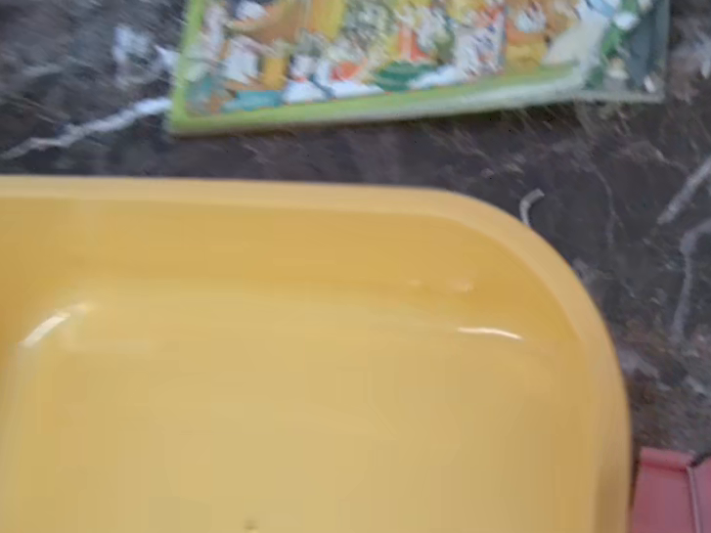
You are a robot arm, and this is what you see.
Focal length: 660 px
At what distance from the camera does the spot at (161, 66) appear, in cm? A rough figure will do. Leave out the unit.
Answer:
30
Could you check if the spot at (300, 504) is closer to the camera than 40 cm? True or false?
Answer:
True.
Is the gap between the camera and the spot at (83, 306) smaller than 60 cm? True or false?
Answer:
True.
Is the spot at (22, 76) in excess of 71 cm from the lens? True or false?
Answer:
False.
